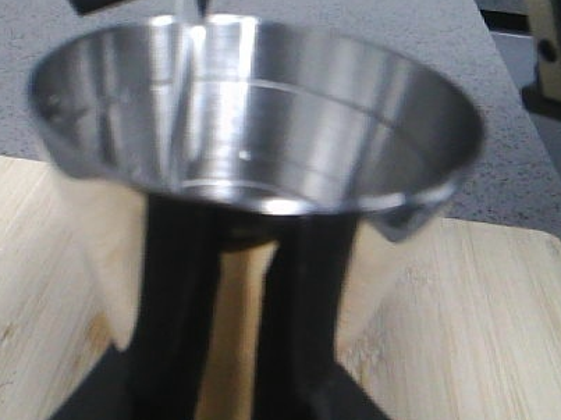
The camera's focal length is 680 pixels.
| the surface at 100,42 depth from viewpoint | 82 mm |
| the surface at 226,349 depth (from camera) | 70 mm |
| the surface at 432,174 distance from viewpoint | 79 mm |
